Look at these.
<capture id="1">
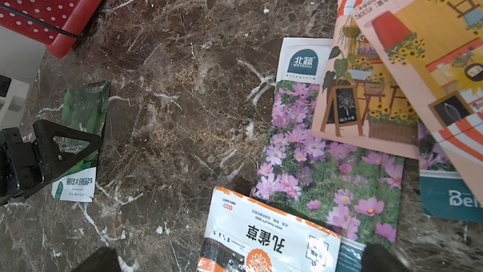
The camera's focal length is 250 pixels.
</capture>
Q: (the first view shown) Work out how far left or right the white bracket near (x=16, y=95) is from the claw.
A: left 283 millimetres
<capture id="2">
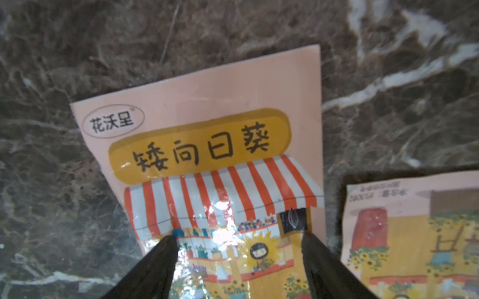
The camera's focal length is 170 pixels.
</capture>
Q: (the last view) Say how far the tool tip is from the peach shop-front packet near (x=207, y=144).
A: 56 millimetres
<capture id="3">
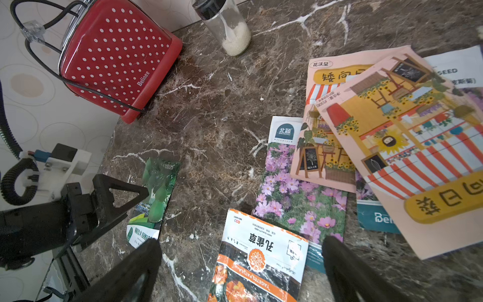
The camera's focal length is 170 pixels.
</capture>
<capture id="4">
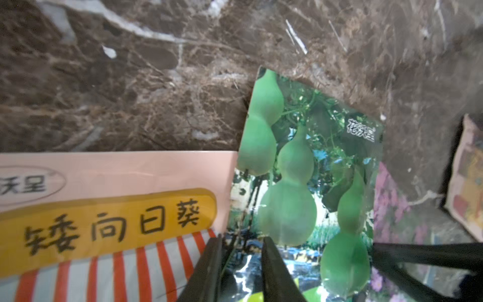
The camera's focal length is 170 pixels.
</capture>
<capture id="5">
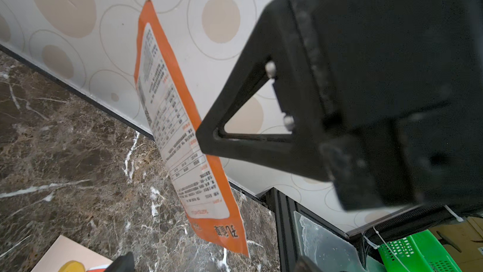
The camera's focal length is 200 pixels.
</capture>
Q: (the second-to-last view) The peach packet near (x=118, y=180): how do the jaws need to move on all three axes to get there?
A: left 58 millimetres, up 40 millimetres, forward 4 millimetres
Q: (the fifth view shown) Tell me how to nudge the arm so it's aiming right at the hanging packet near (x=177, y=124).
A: left 26 millimetres, up 41 millimetres
